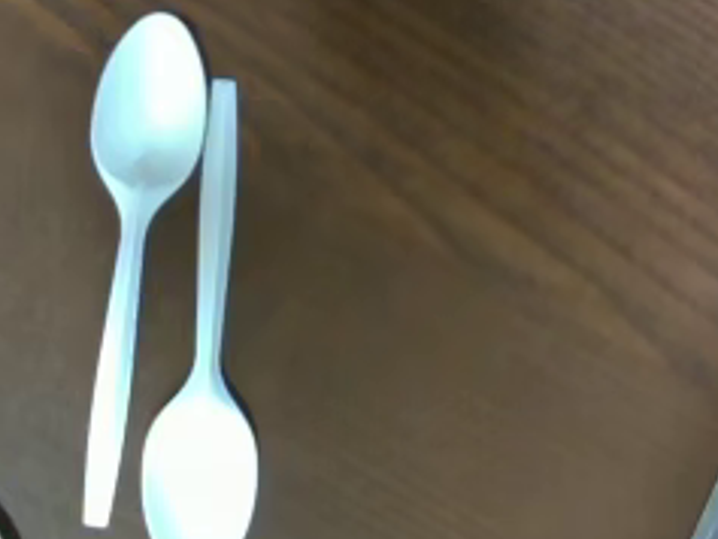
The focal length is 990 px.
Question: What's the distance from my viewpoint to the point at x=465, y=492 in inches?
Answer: 13.6 inches

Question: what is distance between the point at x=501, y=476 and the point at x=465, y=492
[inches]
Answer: 0.5 inches

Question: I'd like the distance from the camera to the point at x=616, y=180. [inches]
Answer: 14.9 inches

